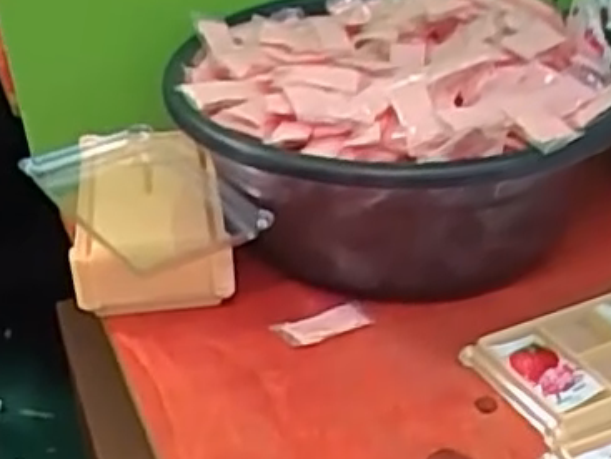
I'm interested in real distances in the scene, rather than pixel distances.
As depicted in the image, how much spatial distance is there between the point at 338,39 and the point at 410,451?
26.5cm

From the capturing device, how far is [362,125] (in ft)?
1.639

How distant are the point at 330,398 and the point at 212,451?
0.222ft

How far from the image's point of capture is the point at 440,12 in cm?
57.9

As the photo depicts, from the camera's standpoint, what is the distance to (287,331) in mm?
513

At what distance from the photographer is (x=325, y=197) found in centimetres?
49.5

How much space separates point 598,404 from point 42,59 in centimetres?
37.4

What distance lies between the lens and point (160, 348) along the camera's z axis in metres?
0.511

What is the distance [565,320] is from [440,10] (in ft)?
0.639

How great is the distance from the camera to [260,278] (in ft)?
1.787

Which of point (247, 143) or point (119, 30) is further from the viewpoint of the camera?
point (119, 30)

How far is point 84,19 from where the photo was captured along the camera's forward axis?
1.742 ft

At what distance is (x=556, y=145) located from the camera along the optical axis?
479 mm

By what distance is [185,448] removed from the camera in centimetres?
45.5

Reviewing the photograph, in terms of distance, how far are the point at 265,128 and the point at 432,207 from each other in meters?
0.098

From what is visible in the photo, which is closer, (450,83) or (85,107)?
(450,83)

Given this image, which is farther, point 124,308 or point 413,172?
point 124,308

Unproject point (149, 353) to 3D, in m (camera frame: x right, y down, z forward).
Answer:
(-0.080, 0.063, 0.505)

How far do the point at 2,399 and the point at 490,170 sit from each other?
3.673ft

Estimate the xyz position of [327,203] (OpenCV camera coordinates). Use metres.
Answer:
(0.011, -0.013, 0.497)

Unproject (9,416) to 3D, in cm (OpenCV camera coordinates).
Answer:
(-41.7, 26.4, 140.3)

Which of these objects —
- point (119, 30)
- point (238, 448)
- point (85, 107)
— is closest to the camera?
point (238, 448)

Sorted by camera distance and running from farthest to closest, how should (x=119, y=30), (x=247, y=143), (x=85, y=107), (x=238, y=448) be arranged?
(x=85, y=107), (x=119, y=30), (x=247, y=143), (x=238, y=448)
